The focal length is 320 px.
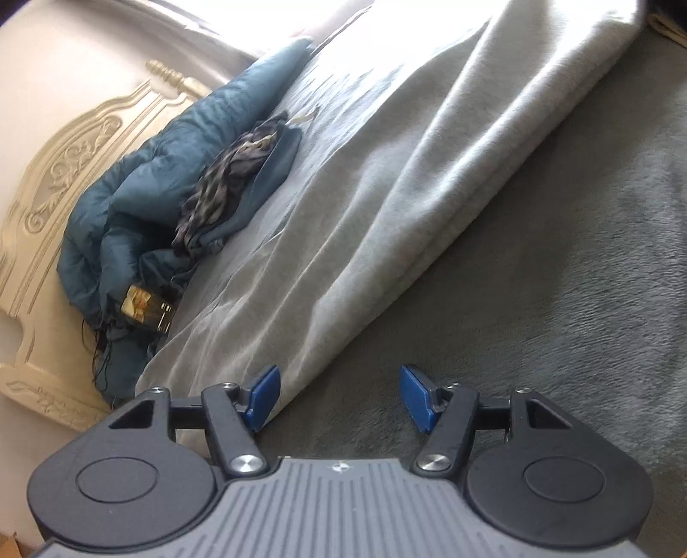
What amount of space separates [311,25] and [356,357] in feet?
7.27

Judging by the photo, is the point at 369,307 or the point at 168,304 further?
the point at 168,304

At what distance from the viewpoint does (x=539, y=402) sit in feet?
0.24

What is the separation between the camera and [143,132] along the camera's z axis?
1.18 m

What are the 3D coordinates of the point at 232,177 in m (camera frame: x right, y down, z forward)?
(-0.208, -0.227, 0.556)

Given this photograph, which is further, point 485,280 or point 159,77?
point 159,77

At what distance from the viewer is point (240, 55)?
4.943 feet

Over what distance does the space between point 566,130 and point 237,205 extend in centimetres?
54.6

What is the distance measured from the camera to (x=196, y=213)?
2.086 ft

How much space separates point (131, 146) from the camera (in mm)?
1122

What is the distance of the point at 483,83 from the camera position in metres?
0.15

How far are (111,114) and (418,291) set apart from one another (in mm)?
1690

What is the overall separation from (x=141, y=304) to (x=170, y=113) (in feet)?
4.12

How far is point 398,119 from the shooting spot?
23.4cm

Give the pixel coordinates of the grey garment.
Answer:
[387,206]

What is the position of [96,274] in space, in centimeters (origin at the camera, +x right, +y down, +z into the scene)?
(-76.1, -7.0, 78.0)

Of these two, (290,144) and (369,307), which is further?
(290,144)

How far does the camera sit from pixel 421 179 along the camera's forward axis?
16.6cm
